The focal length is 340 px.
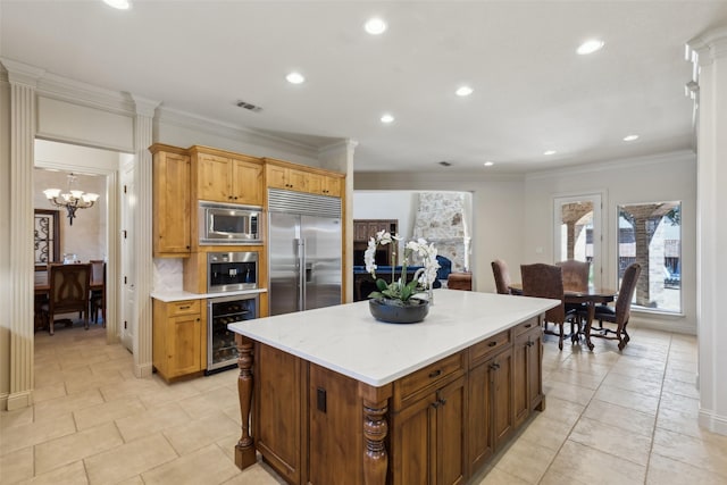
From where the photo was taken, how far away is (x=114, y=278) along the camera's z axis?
4.68 metres

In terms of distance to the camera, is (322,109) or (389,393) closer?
(389,393)

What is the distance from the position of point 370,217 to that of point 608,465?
10621 mm

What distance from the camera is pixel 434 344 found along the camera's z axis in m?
1.62

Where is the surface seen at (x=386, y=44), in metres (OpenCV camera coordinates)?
(0.16, -1.39, 2.40)

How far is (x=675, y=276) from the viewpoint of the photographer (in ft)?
17.4

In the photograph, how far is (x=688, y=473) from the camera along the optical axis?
200 centimetres

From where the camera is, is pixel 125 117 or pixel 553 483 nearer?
pixel 553 483

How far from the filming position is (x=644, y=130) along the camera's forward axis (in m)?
4.20

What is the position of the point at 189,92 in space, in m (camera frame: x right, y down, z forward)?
(-1.64, -1.41, 3.19)

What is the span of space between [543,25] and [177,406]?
3.93m

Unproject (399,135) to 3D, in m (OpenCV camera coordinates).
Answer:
(0.47, -1.42, 4.50)

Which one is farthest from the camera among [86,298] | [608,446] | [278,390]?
[86,298]

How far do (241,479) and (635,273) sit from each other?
185 inches

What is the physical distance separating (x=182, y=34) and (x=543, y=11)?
232 centimetres

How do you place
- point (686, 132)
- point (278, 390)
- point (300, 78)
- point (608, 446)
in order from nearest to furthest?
point (278, 390)
point (608, 446)
point (300, 78)
point (686, 132)

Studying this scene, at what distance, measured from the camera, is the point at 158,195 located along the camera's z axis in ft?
11.2

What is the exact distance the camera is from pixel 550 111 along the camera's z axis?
363 centimetres

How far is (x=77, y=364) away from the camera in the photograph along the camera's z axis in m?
3.79

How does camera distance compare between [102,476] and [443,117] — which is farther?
[443,117]

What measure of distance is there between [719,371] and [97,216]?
9.37 meters

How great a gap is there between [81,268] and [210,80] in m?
4.37

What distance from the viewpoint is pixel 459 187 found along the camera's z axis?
7.00 meters
